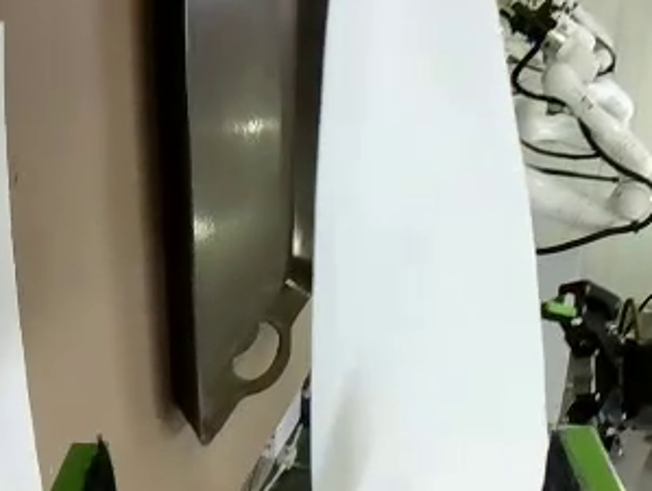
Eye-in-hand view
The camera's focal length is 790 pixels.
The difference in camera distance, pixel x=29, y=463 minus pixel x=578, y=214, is -71.4 inches.
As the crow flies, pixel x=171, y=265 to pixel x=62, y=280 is 4.9 inches.
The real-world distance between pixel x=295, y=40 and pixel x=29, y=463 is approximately 17.2 inches.
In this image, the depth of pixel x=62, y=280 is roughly 16.0 inches.
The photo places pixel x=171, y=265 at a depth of 20.7 inches.
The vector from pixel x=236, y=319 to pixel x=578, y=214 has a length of 69.1 inches.
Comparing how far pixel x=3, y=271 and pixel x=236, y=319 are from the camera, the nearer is pixel x=3, y=271.
